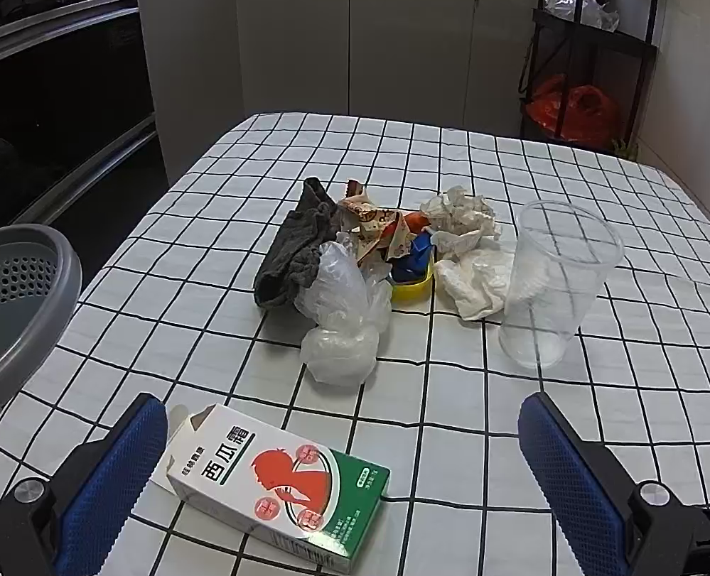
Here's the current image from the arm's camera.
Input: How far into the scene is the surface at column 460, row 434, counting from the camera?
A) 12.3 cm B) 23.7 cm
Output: B)
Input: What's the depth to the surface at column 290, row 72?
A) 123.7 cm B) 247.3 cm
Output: A)
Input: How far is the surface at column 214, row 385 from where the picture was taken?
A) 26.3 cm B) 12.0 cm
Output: A)
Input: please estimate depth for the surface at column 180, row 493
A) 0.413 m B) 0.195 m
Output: B)
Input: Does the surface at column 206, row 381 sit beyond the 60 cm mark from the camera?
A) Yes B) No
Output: B)
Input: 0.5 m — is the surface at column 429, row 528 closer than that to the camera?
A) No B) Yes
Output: B)
